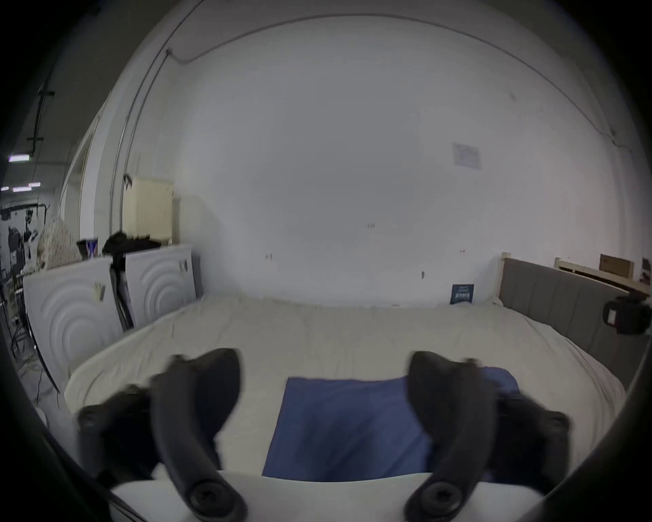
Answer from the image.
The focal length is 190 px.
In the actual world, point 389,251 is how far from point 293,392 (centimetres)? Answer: 91.3 cm
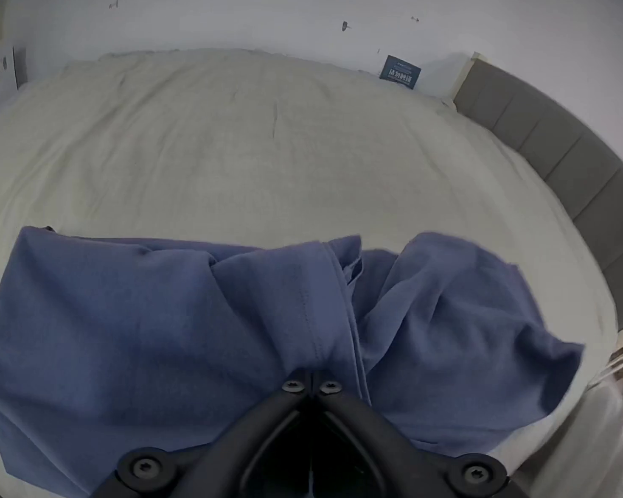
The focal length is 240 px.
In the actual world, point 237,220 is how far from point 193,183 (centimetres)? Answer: 5.6 cm
